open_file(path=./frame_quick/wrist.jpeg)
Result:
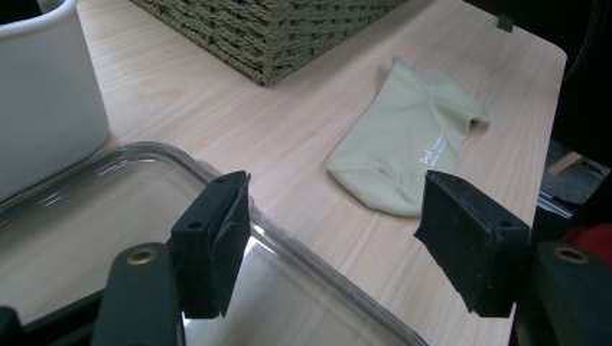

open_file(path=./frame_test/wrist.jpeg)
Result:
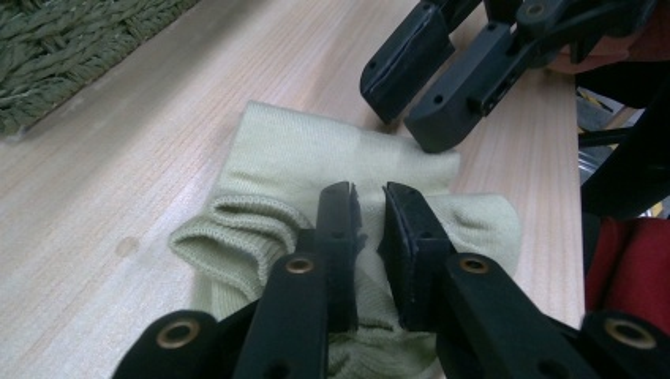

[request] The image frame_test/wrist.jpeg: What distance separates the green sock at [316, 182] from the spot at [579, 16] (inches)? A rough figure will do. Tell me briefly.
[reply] ~4 inches
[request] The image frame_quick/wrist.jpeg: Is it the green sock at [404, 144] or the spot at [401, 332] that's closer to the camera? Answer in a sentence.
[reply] The spot at [401, 332] is closer to the camera.
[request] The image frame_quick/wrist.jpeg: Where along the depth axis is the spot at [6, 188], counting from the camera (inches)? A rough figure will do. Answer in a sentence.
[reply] Its depth is about 5 inches.
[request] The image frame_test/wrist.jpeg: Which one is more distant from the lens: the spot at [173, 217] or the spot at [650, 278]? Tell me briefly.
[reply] The spot at [650, 278], by depth.
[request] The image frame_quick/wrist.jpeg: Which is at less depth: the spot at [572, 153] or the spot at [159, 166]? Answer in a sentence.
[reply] The spot at [159, 166] is nearer.
